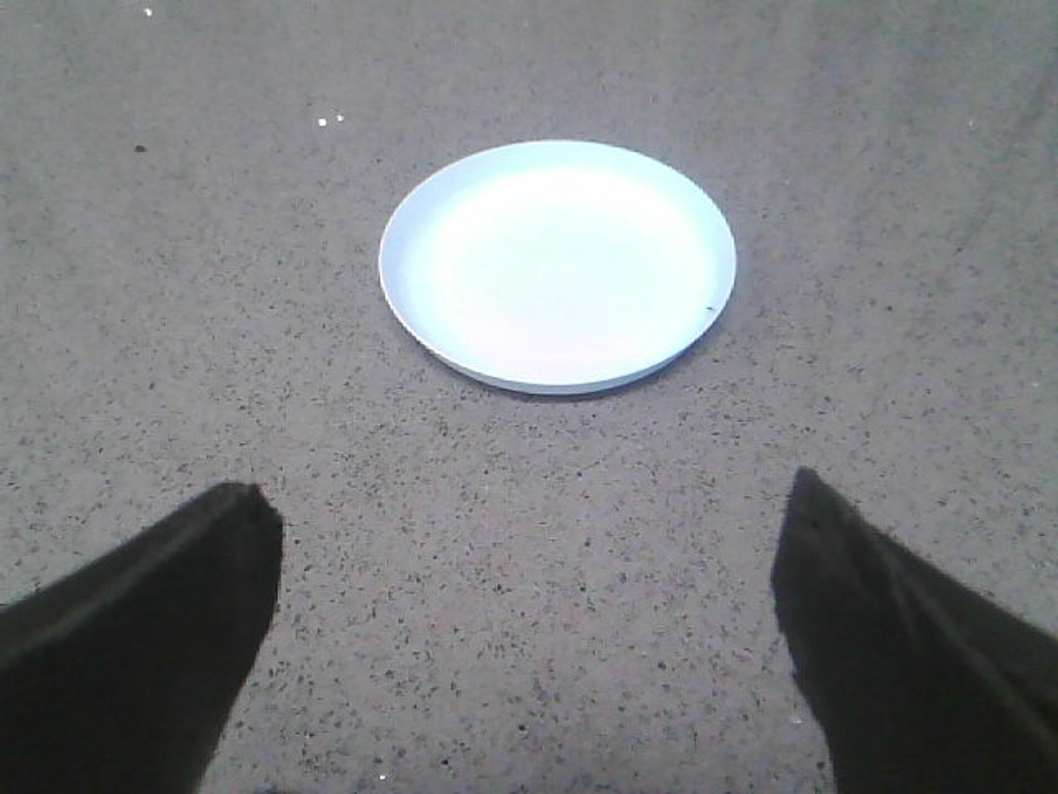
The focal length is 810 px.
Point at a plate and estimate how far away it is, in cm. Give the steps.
Location: (552, 265)
Edge pixels: (381, 267), (734, 267)
Span in pixels = 734 − 381 = 353 px
Real span ≈ 18.1 cm
Distance = focal length × real span ÷ span in pixels = 810 × 18.1 ÷ 353 = 41.5 cm
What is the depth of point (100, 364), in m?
0.41
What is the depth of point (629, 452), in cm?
36.4
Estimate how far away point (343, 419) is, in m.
0.38
